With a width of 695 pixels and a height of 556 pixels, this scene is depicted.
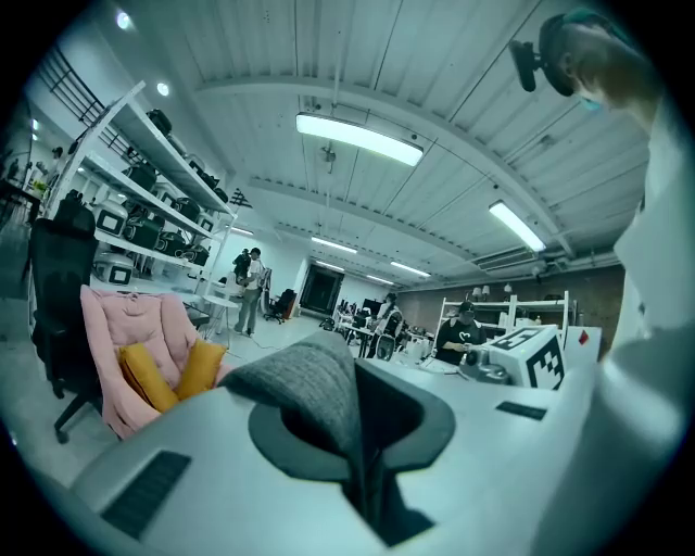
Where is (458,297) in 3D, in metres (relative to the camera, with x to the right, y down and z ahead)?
(3.253, 0.589, 4.219)

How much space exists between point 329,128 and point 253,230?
486.2cm

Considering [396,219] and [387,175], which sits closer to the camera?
[387,175]

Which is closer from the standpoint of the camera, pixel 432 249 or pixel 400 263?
pixel 432 249

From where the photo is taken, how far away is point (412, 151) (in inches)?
47.97

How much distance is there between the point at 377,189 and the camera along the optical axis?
240.7cm

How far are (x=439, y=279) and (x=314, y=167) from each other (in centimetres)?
455.5

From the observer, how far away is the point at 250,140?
181.6 centimetres

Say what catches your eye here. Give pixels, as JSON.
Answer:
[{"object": "pink seat", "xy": [121, 325]}, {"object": "grey fabric strap", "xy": [308, 386]}]

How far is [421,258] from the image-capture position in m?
4.445

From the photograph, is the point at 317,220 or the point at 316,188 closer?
the point at 316,188

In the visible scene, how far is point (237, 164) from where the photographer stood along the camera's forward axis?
2188 millimetres

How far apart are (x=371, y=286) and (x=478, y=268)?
3.202 m

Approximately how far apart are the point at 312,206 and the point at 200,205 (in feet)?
7.081

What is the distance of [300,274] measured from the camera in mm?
5028

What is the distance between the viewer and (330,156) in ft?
4.941

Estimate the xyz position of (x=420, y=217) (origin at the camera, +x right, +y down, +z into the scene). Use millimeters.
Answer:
(1347, -1079, 2751)

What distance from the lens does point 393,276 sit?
527.9cm
